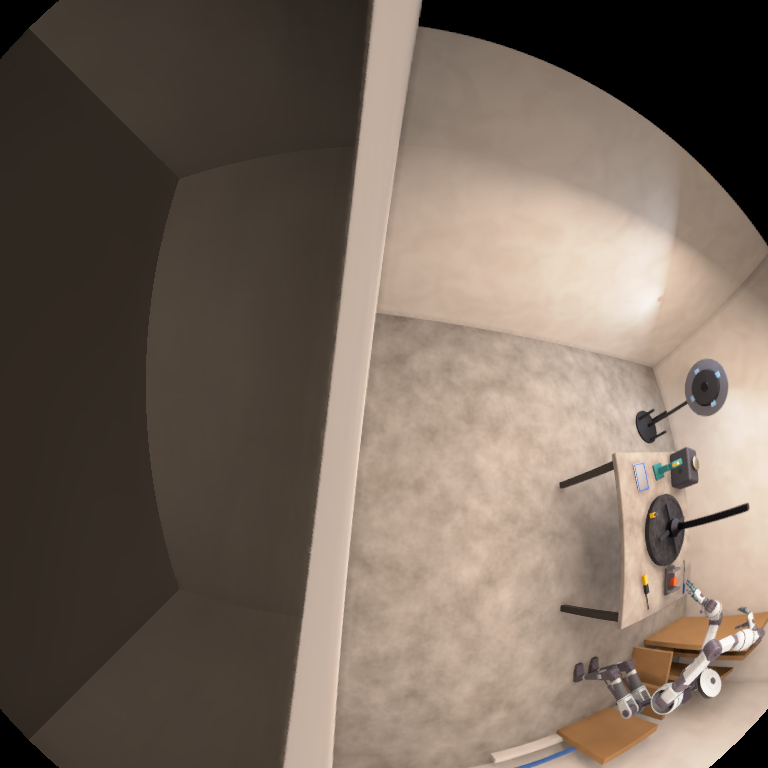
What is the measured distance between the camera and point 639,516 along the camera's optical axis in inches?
57.87

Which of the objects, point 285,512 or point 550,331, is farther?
point 550,331

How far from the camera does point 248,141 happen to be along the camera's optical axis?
0.474 feet

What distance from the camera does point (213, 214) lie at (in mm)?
138

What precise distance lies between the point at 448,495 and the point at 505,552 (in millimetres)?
701

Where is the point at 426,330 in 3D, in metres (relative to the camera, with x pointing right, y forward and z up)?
(0.432, 3.033, 0.544)

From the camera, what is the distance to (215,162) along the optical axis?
12.0cm

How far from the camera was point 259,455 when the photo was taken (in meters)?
0.287

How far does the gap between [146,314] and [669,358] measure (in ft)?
16.596

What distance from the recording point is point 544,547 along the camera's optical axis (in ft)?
6.838

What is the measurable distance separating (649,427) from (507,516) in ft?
7.874

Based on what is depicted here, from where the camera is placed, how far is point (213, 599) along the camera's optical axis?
167 mm

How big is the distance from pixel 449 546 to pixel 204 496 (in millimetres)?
2313

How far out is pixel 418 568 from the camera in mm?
1965

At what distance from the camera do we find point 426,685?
1.473 meters

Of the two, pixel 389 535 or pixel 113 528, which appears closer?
pixel 113 528

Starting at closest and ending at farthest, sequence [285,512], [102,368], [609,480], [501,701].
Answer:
[102,368], [285,512], [501,701], [609,480]

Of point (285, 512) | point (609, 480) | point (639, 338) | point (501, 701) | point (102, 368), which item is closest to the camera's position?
point (102, 368)

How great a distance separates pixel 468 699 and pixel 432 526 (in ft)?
5.321

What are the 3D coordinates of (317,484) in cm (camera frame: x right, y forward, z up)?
(-17.6, 75.9, -26.6)

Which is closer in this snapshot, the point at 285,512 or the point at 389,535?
the point at 285,512

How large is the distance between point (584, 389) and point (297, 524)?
3431 mm

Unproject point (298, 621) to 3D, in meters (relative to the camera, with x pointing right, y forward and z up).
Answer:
(-0.196, 0.527, -0.544)
